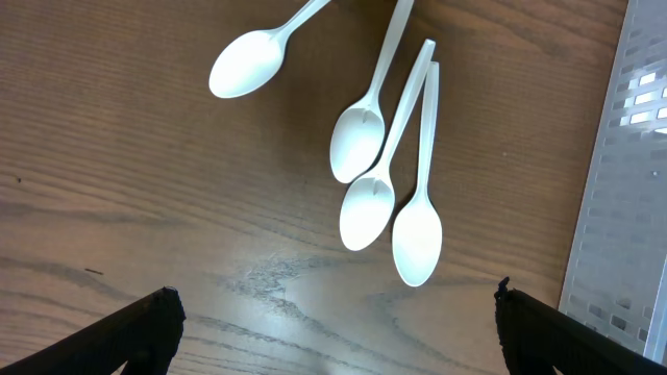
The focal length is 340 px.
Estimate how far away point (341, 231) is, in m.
0.260
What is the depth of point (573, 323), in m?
0.072
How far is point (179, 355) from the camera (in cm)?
26.1
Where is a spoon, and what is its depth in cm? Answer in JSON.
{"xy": [369, 199], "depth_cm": 25.5}
